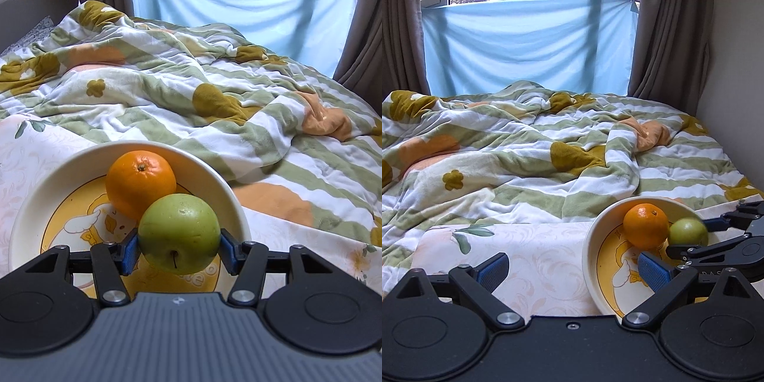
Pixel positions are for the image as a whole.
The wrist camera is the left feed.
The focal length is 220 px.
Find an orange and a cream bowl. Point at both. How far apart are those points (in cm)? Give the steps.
Orange: pixel (141, 183), depth ≈ 16.1 cm
Cream bowl: pixel (28, 211), depth ≈ 16.2 cm
Difference in the image plane ≈ 11.1 cm
Depth difference = 16.2 − 16.1 = 0.1 cm
Total distance = √(difference in the image plane² + depth difference²) = √(11.1² + 0.1²) = 11.1 cm
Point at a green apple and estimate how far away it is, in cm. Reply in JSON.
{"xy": [179, 232], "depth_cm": 11.0}
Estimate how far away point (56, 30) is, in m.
0.729
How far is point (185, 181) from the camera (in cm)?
20.0
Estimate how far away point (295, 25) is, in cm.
83.6
